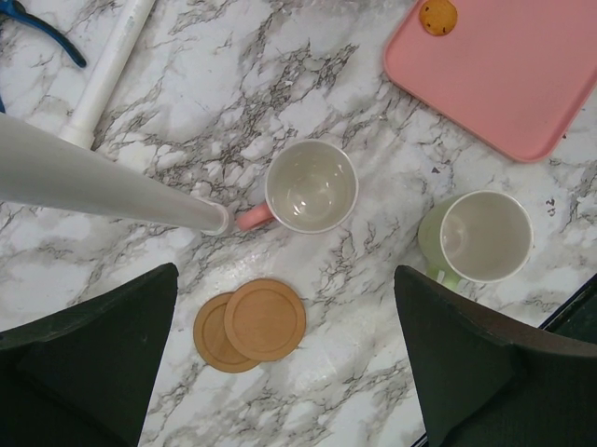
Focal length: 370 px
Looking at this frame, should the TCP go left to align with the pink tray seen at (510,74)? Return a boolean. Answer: False
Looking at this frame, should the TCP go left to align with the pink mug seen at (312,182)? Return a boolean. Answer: False
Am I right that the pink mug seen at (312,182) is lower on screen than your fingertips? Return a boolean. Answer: False.
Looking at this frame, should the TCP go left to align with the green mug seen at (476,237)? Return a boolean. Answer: False
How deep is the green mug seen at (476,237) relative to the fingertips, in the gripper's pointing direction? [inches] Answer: 6.4 inches.
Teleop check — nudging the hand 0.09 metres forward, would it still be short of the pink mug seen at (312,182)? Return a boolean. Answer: True
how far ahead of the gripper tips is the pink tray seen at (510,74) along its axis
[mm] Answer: 321 millimetres.
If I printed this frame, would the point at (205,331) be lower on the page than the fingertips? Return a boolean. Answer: True.
